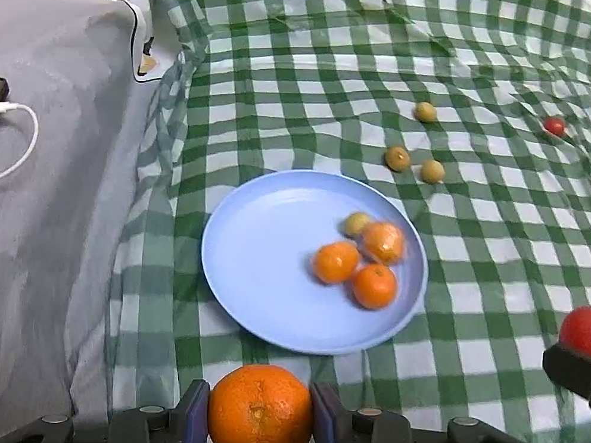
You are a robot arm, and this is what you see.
[request] Which is larger in real life: the small red tomato at x=587, y=331 or the blue plate at x=263, y=237?
[reply] blue plate
[request] Which vertical direction in the frame gets the orange at x=260, y=408 over to the small red tomato at x=587, y=331?
[reply] up
[request] To bring the small red tomato at x=587, y=331 to the orange at x=260, y=408, should the robot move it toward the left or the right side of the image?
[reply] left
[request] Is the green-and-white checked cloth at x=322, y=11 positioned on the right or on the left of the small red tomato at x=587, y=331, as seen in the image?
[reply] left
[request] Toward the blue plate at x=263, y=237 in the image: is the orange at x=260, y=408 moved up or down?
[reply] up
[request] For moving the blue plate at x=263, y=237 to the green-and-white checked cloth at x=322, y=11, state the direction in the image: up or down.
[reply] up
